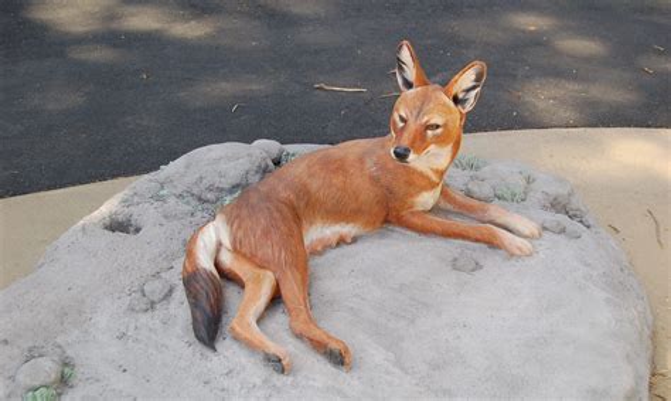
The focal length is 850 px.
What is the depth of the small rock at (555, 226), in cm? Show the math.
Endpoints: (542, 223), (566, 228)
Physical size ≈ 8.7 cm
Size in the image = √((566 - 542)² + (228 - 223)²) = 25 px
Distance from the camera = focal length · physical size / size in the image = 850 · 8.7 / 25 = 295.8 cm
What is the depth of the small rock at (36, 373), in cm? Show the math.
Endpoints: (14, 376), (62, 367)
Physical size ≈ 13.5 cm
Size in the image = √((62 - 14)² + (376 - 367)²) = 49 px
Distance from the camera = focal length · physical size / size in the image = 850 · 13.5 / 49 = 234.2 cm
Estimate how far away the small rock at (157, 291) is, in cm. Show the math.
Endpoints: (141, 288), (172, 288)
Physical size ≈ 9.7 cm
Size in the image = 172 - 141 = 31 px
Distance from the camera = focal length · physical size / size in the image = 850 · 9.7 / 31 = 266.0 cm
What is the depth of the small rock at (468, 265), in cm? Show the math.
Endpoints: (451, 262), (482, 265)
Physical size ≈ 10.1 cm
Size in the image = √((482 - 451)² + (265 - 262)²) = 31 px
Distance from the camera = focal length · physical size / size in the image = 850 · 10.1 / 31 = 276.9 cm
